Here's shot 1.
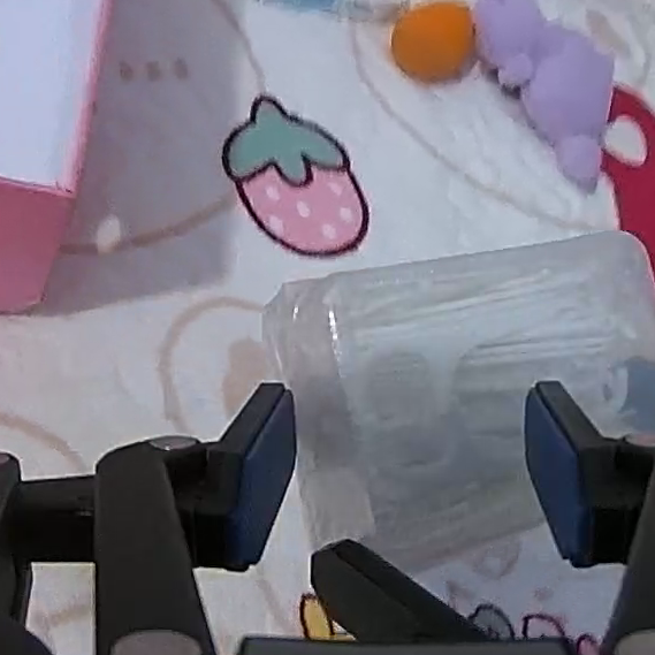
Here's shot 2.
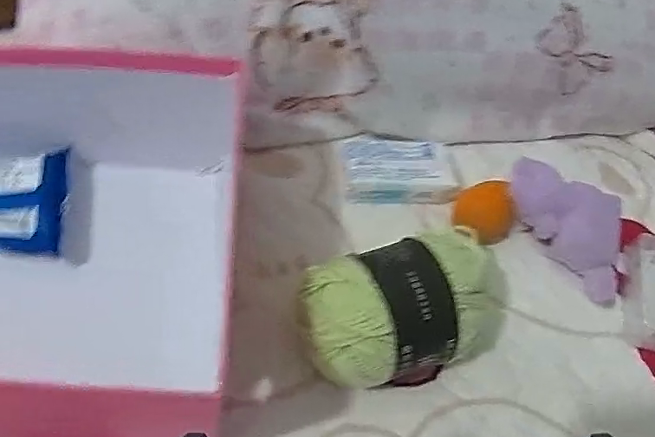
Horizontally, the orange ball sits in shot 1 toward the right.
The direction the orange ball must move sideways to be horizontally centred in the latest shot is left.
